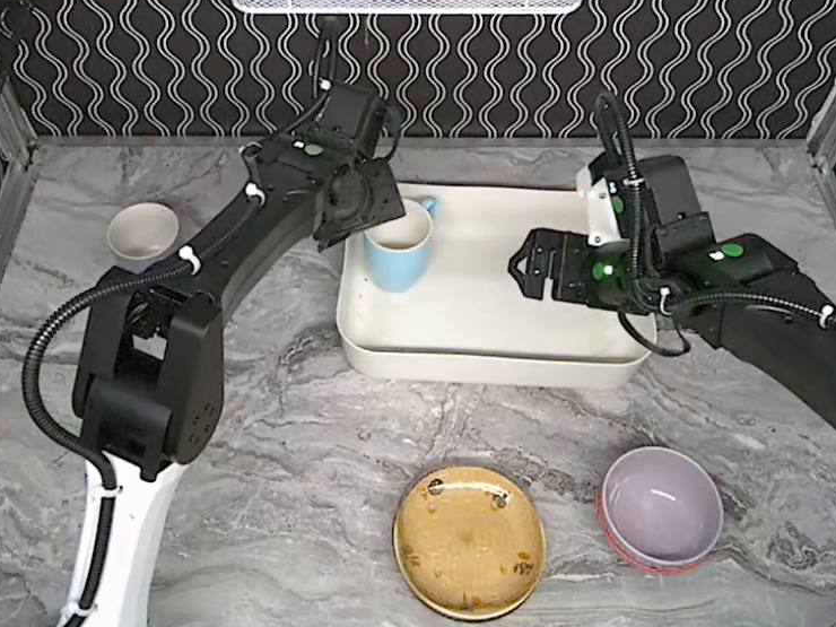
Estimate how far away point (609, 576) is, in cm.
84.9
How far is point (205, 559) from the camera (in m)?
0.86
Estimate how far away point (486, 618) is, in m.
0.80
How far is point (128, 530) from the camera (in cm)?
61.2
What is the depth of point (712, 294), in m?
0.60
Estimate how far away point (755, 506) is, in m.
0.90
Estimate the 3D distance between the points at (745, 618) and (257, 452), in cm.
52.3
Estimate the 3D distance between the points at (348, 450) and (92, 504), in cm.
36.8
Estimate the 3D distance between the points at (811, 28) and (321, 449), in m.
0.83
